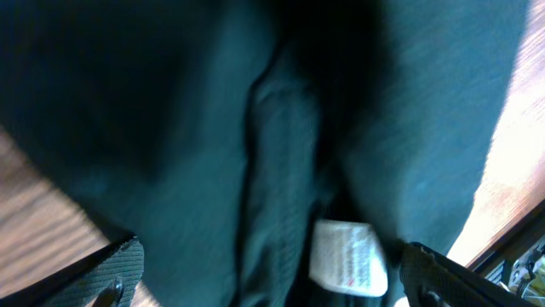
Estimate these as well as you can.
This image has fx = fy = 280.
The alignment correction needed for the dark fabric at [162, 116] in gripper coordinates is 3.8cm to the left and 4.2cm up.
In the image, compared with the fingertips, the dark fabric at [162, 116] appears higher.
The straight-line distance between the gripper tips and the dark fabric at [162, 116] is 6.1cm.
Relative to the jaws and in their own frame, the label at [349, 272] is 3.1cm to the right, 1.7cm down and 0.6cm forward.
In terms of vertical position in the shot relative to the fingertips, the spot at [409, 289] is further down.
